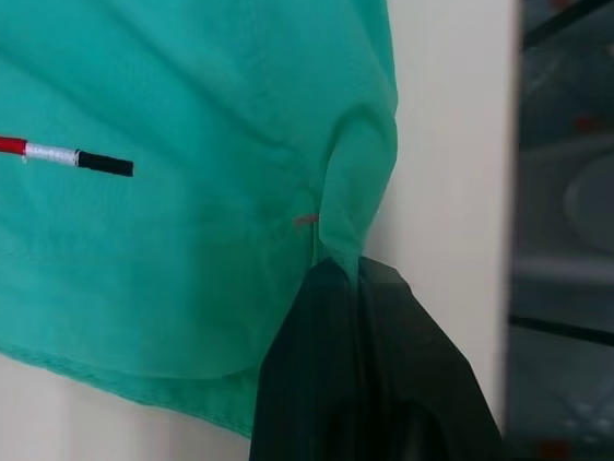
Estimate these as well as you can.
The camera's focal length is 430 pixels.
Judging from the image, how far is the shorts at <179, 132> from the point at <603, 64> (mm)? approx. 970 mm
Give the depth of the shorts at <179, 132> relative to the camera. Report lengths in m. approx. 0.114 m
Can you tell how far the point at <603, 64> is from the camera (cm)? approx. 81.6 cm
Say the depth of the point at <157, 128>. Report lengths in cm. approx. 11.5 cm
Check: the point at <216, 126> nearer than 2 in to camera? no
